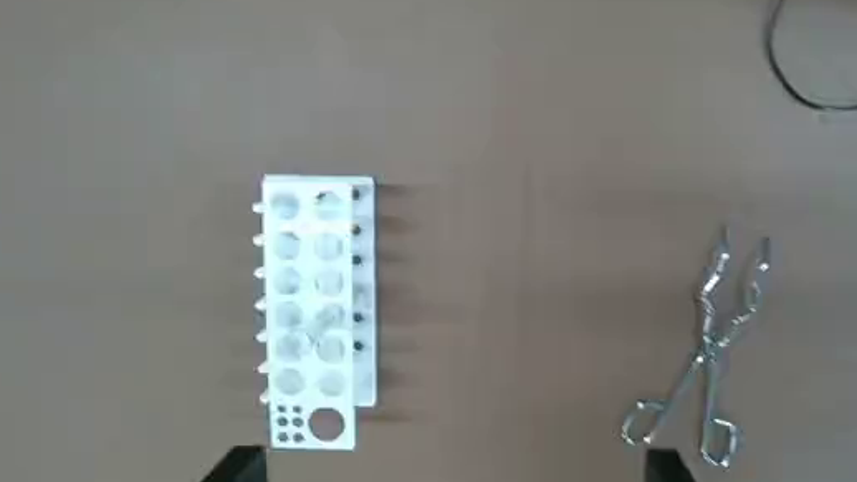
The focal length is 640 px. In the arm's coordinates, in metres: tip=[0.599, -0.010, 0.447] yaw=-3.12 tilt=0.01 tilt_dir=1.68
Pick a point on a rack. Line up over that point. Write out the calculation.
Rack: pixel (315, 313)
Going straight down, the gripper lands at: (493, 237)
Offset right in the image ≈ -0.142 m
Offset up in the image ≈ -0.049 m
Image right, in the arm's axes = (cos(yaw), sin(yaw)) = (cos(-3.12), sin(-3.12)) = (-1.000, -0.022)
Image up, in the arm's axes = (-sin(yaw), cos(yaw)) = (0.022, -1.000)
Move = offset right * image right + offset up * image up = -0.142 * (-1.000, -0.022) + (-0.049) * (0.022, -1.000) = (0.141, 0.052) m
Target = tip + move = (0.599, -0.010) + (0.141, 0.052) = (0.740, 0.042) m
Length of the move = sqrt(0.141^2 + 0.052^2) = 0.150 m
Lined up before the move (within 0.02 m)? 0.150 >= 0.02, so no
